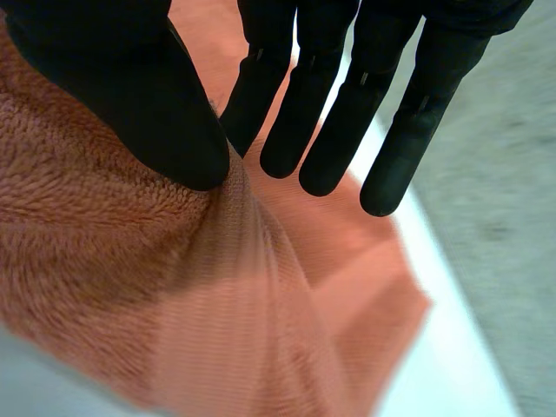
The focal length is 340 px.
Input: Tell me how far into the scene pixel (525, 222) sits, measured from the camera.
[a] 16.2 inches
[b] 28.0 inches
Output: a
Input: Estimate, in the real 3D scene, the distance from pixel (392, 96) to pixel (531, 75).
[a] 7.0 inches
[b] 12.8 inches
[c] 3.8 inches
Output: a
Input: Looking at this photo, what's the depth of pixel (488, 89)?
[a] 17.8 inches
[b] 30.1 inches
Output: a
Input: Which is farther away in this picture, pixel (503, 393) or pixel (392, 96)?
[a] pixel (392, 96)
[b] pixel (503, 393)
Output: a
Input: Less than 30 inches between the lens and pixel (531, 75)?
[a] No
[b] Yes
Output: b
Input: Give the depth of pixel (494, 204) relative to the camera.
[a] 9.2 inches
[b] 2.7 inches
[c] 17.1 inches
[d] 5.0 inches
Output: c
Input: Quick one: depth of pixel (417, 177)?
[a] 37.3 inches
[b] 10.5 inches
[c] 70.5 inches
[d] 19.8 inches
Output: d
